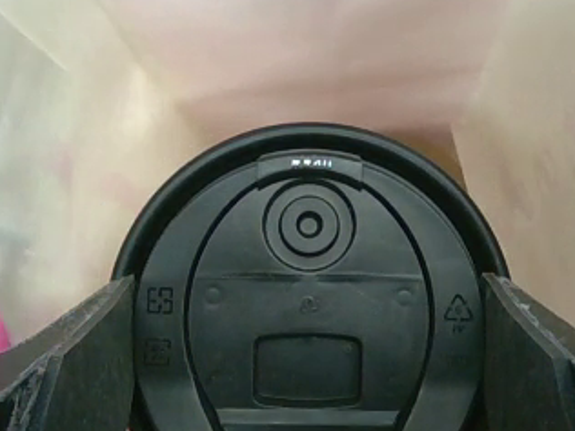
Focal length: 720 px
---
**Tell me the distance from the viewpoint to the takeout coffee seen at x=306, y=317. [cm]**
About 14.1 centimetres

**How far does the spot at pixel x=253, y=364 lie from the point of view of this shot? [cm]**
About 14.1 centimetres

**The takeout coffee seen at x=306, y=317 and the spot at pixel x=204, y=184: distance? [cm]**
About 3.4 centimetres

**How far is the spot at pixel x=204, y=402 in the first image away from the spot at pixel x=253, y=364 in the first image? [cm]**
About 1.2 centimetres

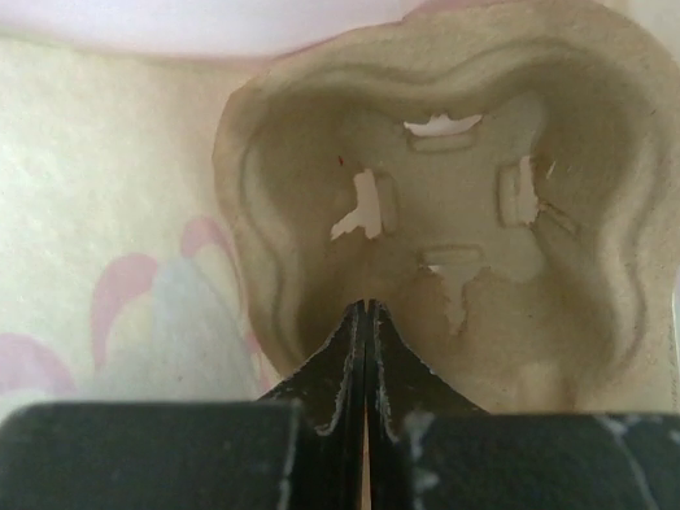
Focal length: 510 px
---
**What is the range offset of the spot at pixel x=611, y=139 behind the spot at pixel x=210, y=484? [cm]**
About 8.8 centimetres

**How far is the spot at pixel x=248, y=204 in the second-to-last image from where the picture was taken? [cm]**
About 14.5 centimetres

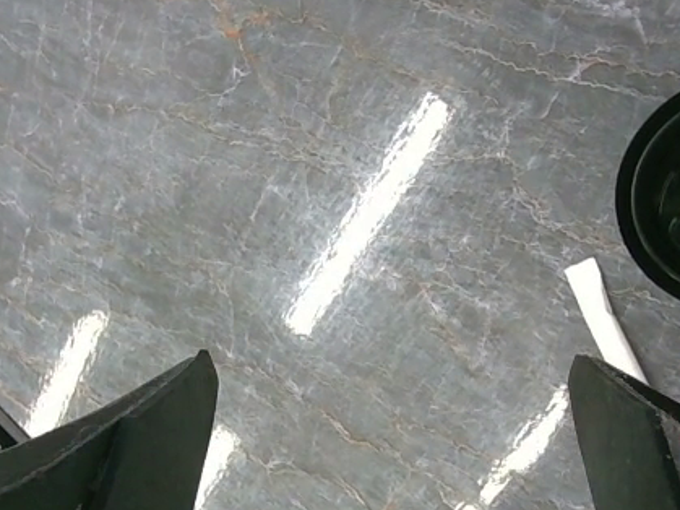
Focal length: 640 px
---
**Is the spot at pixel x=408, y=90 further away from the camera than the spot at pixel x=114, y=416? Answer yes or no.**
Yes

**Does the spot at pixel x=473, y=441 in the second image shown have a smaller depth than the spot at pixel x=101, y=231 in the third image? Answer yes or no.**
Yes

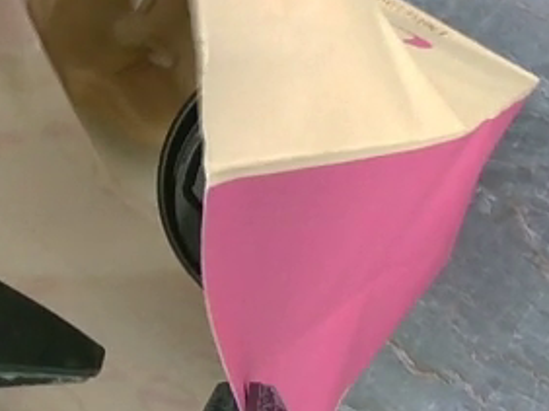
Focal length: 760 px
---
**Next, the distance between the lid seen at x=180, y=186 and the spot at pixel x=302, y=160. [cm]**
About 11.3 centimetres

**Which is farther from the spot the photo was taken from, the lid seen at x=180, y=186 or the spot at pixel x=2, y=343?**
The lid seen at x=180, y=186

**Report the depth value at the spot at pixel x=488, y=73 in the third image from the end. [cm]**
About 11.9 centimetres

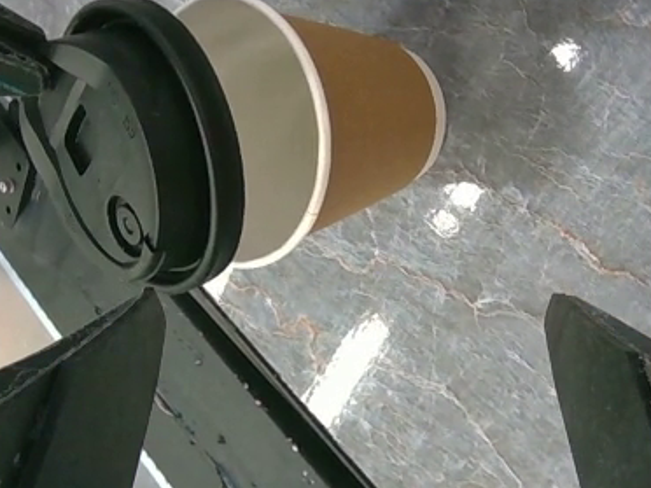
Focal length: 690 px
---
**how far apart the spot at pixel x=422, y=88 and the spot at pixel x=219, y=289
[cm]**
About 18.2 centimetres

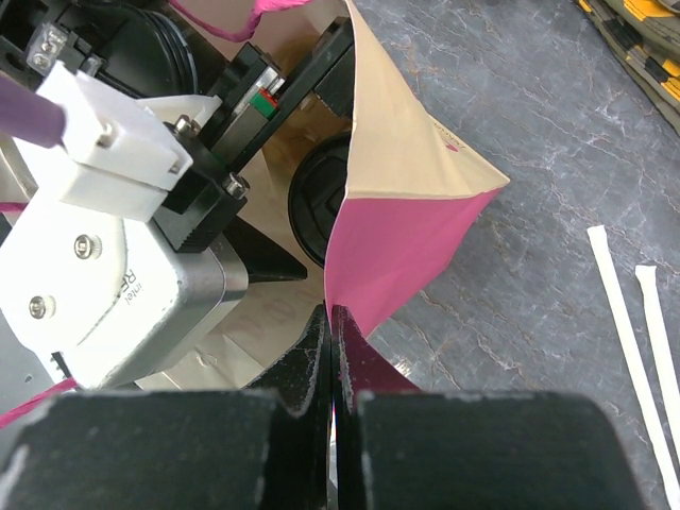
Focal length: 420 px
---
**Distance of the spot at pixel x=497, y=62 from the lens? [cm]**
About 39.0 centimetres

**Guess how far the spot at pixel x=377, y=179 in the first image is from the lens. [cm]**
About 14.4 centimetres

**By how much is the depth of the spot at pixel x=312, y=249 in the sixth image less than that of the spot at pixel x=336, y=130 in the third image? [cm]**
6.9 centimetres

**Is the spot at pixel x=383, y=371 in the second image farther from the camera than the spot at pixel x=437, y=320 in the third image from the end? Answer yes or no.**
No

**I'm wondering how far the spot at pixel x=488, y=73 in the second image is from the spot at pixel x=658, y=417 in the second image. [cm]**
About 10.4 centimetres

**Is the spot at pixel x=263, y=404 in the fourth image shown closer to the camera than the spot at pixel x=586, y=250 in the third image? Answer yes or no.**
Yes

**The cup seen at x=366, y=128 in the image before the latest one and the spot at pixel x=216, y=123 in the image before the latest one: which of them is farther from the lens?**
The cup seen at x=366, y=128 in the image before the latest one

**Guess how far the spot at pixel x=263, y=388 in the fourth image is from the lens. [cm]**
About 13.5 centimetres

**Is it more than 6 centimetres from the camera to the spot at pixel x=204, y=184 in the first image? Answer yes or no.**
Yes

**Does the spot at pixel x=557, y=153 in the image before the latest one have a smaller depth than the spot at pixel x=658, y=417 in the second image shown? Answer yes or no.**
No

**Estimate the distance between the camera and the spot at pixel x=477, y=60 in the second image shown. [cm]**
About 11.8 centimetres

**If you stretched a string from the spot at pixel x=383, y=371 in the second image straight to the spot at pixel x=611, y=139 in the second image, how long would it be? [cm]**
About 8.1 centimetres

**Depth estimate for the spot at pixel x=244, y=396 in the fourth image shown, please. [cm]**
About 13.0 centimetres

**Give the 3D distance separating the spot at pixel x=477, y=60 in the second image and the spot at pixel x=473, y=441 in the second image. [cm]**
About 10.6 centimetres

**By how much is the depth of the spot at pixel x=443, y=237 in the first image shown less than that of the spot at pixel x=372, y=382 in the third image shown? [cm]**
18.0 centimetres

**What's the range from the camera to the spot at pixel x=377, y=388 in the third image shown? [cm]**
About 32.0 centimetres

